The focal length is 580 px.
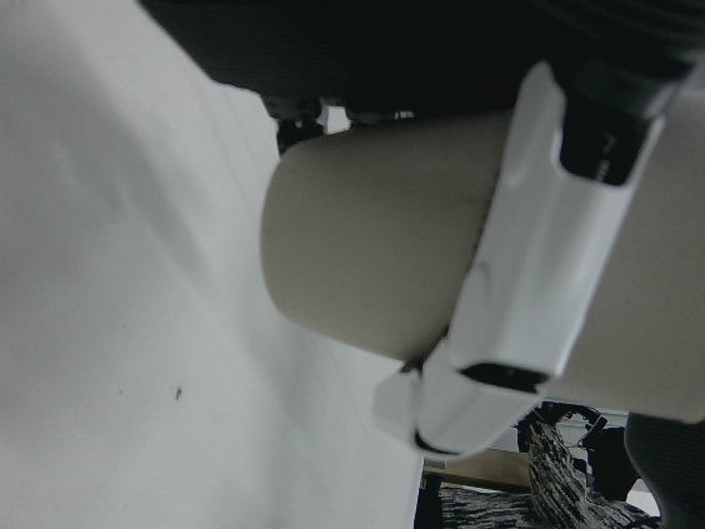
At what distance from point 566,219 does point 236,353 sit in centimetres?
35.4

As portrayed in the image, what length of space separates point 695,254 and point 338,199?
2.49 inches

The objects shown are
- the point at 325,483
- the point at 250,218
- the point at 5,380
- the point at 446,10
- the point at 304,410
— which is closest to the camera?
the point at 446,10

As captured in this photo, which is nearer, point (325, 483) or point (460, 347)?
point (460, 347)

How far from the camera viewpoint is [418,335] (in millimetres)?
111

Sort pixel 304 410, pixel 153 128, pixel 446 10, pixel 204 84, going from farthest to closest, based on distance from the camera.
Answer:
pixel 304 410 > pixel 204 84 > pixel 153 128 > pixel 446 10

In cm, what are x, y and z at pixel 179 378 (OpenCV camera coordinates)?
(-10.1, 6.6, 34.1)

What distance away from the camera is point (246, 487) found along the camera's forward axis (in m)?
0.44

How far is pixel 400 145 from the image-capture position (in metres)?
0.11

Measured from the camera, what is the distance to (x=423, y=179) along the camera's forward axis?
0.351 ft

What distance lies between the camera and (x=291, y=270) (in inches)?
4.84

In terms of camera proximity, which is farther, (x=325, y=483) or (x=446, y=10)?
(x=325, y=483)

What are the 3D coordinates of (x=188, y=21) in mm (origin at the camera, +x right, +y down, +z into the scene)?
(-25, -37, 88)

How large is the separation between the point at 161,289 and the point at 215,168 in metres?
0.09

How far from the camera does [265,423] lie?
46.1 centimetres

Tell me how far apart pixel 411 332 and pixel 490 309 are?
0.03 m

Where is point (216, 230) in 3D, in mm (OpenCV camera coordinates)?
(-86, -21, 368)

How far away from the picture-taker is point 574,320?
3.25 inches

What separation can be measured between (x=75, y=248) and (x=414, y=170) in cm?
19.9

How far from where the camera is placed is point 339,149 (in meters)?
0.12

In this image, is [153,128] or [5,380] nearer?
[5,380]

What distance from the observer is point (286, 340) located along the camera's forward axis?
0.49 meters

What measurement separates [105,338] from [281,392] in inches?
9.08
